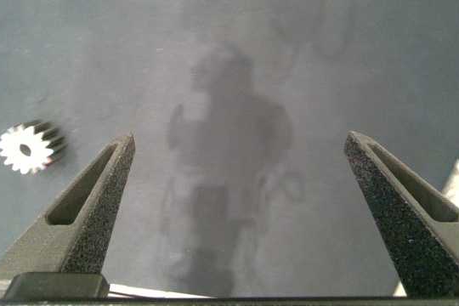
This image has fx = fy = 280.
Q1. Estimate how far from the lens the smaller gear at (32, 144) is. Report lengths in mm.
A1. Around 274 millimetres

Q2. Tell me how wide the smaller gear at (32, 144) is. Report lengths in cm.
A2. Around 6.0 centimetres

